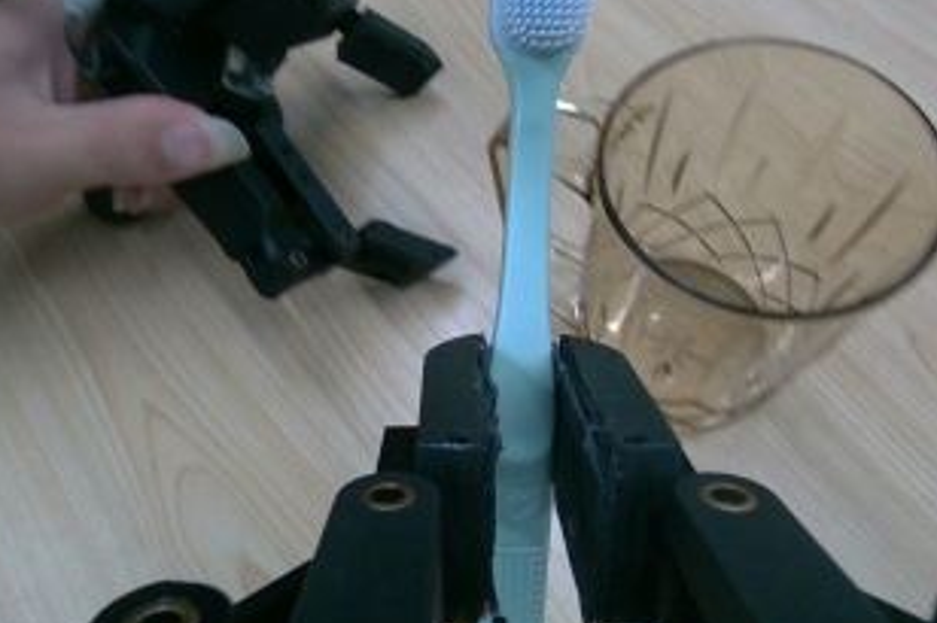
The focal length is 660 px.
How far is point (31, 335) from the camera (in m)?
0.260
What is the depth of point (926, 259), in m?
0.133
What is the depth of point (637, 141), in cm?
17.9
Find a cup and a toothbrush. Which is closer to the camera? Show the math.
Cup: pixel (762, 177), depth ≈ 19.6 cm
Toothbrush: pixel (521, 354), depth ≈ 9.7 cm
Comparison: 9.7 < 19.6
Closer to the camera: toothbrush
